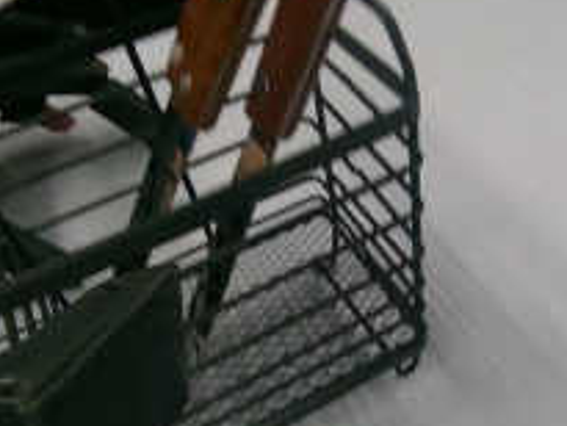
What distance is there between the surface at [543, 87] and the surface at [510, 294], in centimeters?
14.9 cm.
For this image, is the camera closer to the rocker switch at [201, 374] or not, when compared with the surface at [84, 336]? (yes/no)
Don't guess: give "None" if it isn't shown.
None
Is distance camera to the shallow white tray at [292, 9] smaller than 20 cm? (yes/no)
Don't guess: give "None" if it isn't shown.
None
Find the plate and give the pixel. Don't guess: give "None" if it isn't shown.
None
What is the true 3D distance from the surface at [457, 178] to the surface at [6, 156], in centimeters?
25.1 cm.
